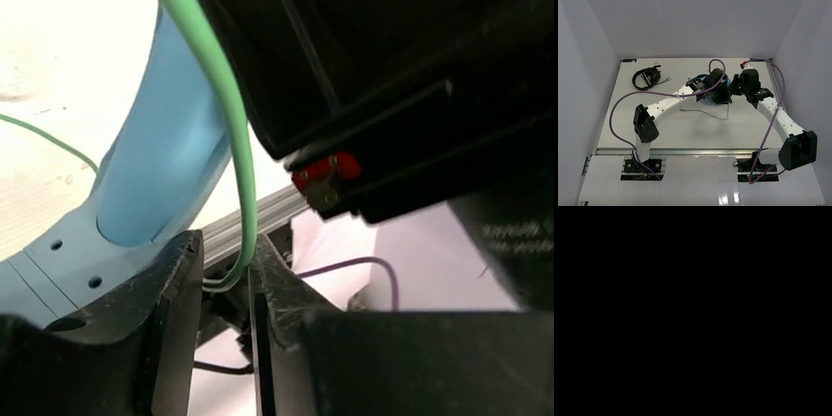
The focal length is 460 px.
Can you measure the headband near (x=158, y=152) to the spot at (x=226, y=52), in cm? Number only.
3.7
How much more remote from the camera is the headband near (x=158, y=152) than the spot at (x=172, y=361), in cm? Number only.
5.1
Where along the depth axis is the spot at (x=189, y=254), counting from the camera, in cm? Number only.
12.0
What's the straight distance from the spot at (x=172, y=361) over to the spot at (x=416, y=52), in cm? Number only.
7.7
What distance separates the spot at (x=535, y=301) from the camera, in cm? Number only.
11.4
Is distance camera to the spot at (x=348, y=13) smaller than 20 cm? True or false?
true
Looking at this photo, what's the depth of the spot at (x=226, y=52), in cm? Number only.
11.8
